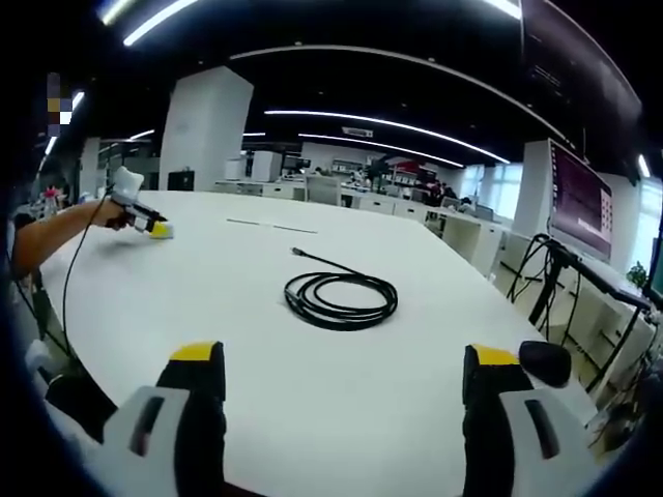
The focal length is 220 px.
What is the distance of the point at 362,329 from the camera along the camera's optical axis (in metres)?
0.242

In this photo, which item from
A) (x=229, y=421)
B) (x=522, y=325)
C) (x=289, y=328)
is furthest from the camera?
(x=522, y=325)

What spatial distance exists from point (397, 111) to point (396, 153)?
5.008 ft

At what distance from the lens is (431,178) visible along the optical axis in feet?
15.621

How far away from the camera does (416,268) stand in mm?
455

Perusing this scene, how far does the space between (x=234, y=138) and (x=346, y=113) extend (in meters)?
2.670

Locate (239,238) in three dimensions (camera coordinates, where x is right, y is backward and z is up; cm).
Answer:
(-23.9, -47.7, 3.5)

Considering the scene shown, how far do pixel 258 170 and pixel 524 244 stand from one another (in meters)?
4.223

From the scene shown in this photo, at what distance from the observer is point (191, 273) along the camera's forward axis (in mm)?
286

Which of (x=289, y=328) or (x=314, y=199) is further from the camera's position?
(x=314, y=199)

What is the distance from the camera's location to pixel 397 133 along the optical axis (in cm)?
509.1

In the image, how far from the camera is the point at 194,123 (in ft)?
7.346

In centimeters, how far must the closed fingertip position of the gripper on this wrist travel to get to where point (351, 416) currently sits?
6.9

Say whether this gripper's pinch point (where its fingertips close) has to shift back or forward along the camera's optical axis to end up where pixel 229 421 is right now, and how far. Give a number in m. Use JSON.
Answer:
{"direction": "back", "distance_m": 0.022}

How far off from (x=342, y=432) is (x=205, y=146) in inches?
135.71

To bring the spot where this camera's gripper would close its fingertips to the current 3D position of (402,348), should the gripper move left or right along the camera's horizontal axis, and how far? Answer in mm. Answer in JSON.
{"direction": "right", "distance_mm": 55}

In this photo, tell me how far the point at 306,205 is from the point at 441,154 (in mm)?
5788

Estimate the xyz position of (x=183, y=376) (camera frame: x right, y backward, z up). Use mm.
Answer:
(-64, -61, -50)

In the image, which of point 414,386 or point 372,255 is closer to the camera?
point 414,386

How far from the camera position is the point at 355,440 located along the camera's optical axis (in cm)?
11.2

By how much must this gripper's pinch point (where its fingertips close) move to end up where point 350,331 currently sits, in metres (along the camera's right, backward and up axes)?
(-0.001, -0.107, -0.033)

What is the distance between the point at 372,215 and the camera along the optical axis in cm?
105.7

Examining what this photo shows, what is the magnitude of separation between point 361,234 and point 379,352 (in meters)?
0.489

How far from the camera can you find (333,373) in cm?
17.5

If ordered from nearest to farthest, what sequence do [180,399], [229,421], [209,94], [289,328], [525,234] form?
[180,399] < [229,421] < [289,328] < [209,94] < [525,234]

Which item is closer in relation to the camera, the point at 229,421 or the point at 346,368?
the point at 229,421

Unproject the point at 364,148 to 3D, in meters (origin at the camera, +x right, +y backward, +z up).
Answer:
(0.602, -5.318, 2.779)
